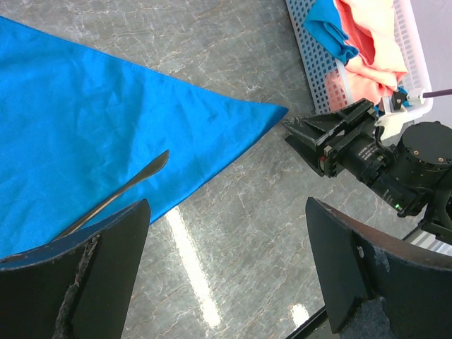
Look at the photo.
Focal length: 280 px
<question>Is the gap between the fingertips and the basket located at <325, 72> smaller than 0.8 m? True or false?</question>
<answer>True.</answer>
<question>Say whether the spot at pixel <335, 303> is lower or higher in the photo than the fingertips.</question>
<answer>Lower.</answer>
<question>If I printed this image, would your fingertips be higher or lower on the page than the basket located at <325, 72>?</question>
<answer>Lower.</answer>
